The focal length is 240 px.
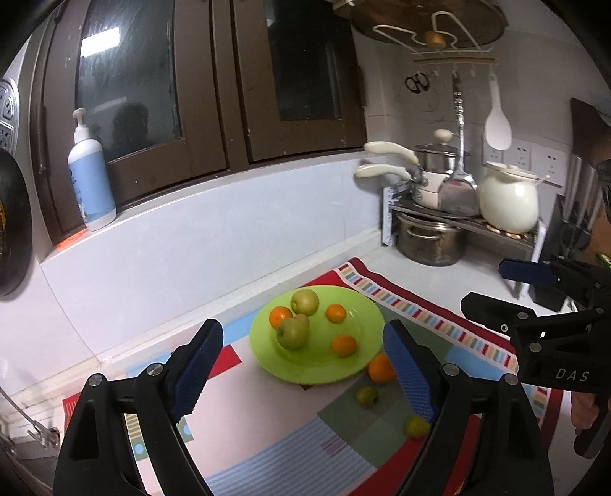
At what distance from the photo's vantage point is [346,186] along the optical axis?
1.642 ft

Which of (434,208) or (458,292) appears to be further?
(434,208)

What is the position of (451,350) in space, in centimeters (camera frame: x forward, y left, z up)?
(29.6, -23.5, -14.5)

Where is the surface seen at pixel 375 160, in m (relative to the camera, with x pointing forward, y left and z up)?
(0.532, -0.184, 0.246)

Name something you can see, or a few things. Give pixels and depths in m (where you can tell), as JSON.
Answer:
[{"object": "soap bottle", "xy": [91, 183]}, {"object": "green plate", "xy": [317, 362], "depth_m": 0.322}]

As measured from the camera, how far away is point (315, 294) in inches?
16.30

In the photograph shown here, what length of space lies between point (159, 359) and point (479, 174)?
858 mm

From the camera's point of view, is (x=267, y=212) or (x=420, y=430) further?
(x=267, y=212)

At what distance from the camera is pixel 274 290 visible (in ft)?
1.479

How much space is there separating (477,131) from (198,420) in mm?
859

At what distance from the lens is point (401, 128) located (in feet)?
1.744

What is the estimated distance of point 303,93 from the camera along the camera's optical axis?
1.417 ft

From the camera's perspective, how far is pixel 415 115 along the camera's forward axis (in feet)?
1.582

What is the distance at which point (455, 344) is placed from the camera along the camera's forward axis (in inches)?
11.97

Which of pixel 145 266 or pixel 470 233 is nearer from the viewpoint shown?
pixel 145 266

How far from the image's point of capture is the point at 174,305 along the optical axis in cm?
35.0

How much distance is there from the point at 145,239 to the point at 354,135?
546mm

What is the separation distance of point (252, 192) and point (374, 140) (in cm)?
40.9
